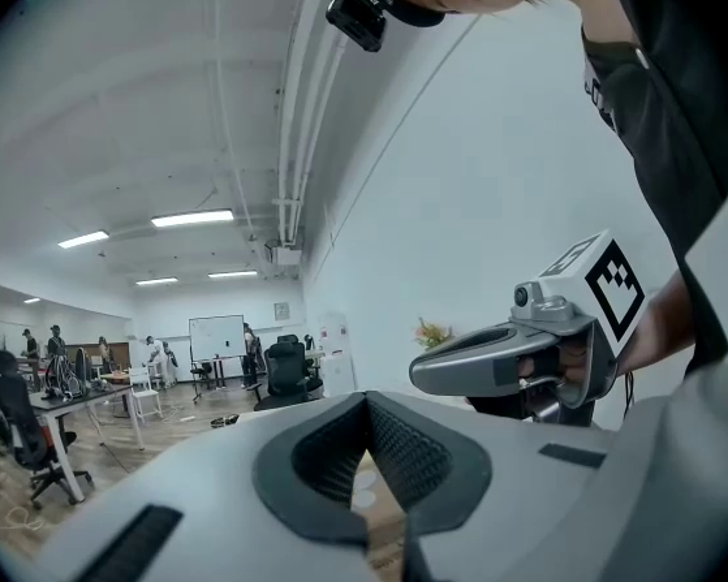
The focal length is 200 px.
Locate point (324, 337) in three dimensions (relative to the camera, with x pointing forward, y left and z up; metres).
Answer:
(1.994, 0.410, -0.493)

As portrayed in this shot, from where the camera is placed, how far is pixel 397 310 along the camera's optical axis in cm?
115.8

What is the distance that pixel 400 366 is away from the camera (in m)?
1.146

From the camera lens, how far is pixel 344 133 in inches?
67.23

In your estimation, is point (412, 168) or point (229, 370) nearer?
point (412, 168)

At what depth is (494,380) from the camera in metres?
0.104

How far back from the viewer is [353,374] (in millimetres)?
1945

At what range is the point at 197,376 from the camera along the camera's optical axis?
4.153m

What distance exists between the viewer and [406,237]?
1.041 metres

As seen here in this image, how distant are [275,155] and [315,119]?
1.408m

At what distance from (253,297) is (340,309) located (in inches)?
157.59

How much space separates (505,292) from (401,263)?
611mm

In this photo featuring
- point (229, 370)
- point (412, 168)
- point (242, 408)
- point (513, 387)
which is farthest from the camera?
point (229, 370)

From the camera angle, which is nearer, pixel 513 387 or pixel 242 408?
pixel 513 387

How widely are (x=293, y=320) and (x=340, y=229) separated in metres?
4.042

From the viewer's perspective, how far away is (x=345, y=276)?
2.007m

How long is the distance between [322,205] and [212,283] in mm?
4337

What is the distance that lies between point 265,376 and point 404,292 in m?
5.230

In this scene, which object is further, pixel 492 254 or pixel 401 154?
pixel 401 154

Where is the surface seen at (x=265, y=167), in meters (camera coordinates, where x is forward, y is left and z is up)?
(2.433, 1.440, 1.836)

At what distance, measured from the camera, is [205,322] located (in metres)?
3.413

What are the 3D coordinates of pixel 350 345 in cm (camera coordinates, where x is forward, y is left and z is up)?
(200.6, 13.6, -57.6)

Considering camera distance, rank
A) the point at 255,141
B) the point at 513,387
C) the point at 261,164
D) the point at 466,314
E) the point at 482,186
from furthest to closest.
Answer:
the point at 261,164 → the point at 255,141 → the point at 466,314 → the point at 482,186 → the point at 513,387
